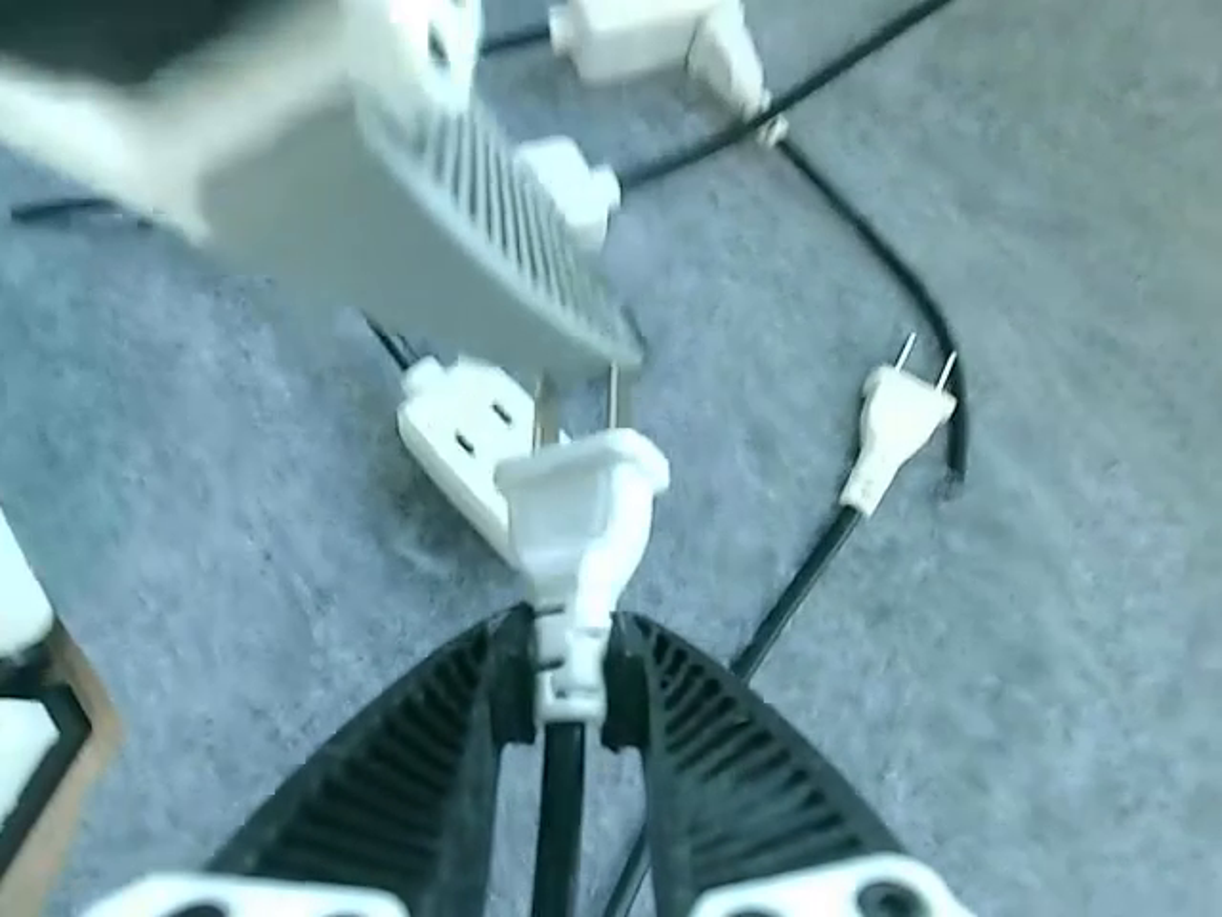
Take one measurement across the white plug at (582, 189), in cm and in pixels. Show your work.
Actual size ≈ 3.0 cm
Edges: (546, 138), (607, 224)
Size in the image = √((607 - 546)² + (224 - 138)²) = 105 px
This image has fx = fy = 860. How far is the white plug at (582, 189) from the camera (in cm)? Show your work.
Distance = focal length · actual size / size in the image = 860 · 3.0 / 105 = 24.6 cm
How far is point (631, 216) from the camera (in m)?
0.255
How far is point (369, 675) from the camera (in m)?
0.210
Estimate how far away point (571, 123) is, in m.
0.262
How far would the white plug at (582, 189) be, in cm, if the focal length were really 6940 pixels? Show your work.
Distance = focal length · actual size / size in the image = 6940 · 3.0 / 105 = 198.3 cm
